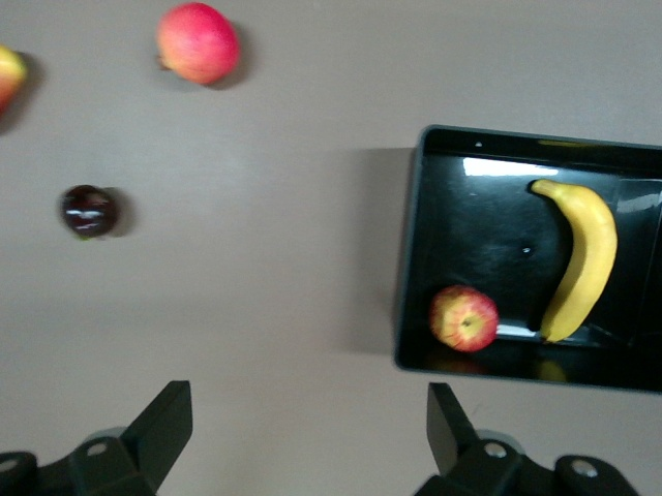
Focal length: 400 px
The Euclidean distance from the gripper fingertips to the apple at (462, 314) is 30.4 centimeters.
To line up with the pinkish-red round fruit at (197, 38), the gripper must shift left.
In the tool frame, the up-or-down offset from the tool line to the pinkish-red round fruit at (197, 38) is 25.1 centimeters up.
Depth aside, aligning with the banana at (587, 212) needs a move of 28.8 centimeters right and 8.2 centimeters up.
The image puts the banana at (587, 212) at a depth of 43.8 centimeters.
